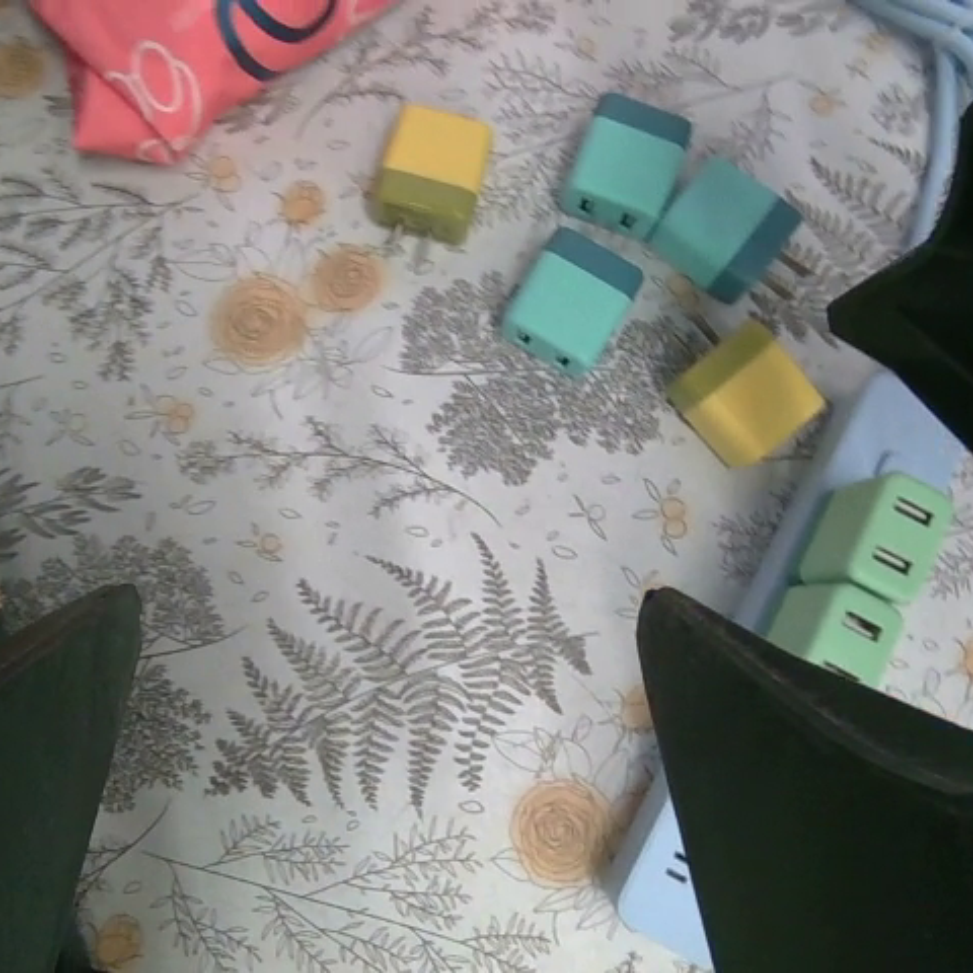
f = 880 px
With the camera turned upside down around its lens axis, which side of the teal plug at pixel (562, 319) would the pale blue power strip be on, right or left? Left.
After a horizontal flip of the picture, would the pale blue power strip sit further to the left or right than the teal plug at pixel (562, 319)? Left.
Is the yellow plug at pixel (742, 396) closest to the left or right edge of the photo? Right.
